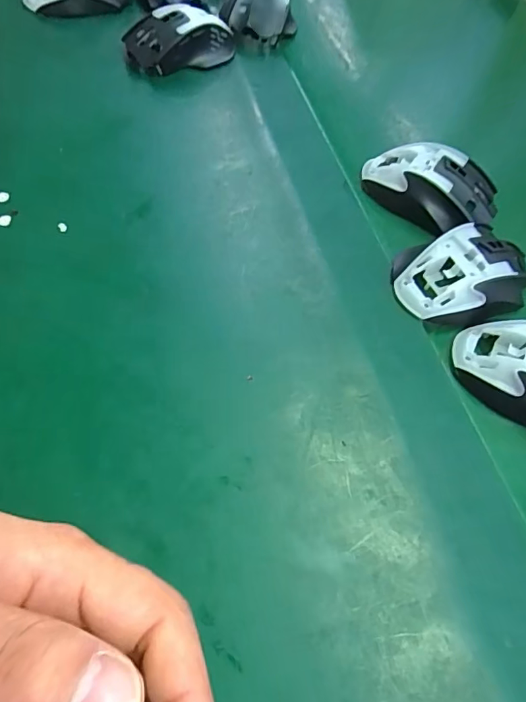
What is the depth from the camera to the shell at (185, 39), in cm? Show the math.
Edge pixels: (124, 50), (234, 34)
Real span parallel to the image plane ~ 11.2 cm
Span in the image = sqrt((234 - 124)**2 + (50 - 34)**2) = 111 px
Focal length ~ 470 px
Depth = focal length * real span / span in the image = 470 * 11.2 / 111 = 47.4 cm
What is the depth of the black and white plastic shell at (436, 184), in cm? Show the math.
Edge pixels: (369, 159), (491, 224)
Real span parallel to the image plane ~ 11.7 cm
Span in the image = sqrt((491 - 369)**2 + (224 - 159)**2) = 138 px
Depth = focal length * real span / span in the image = 470 * 11.7 / 138 = 39.8 cm
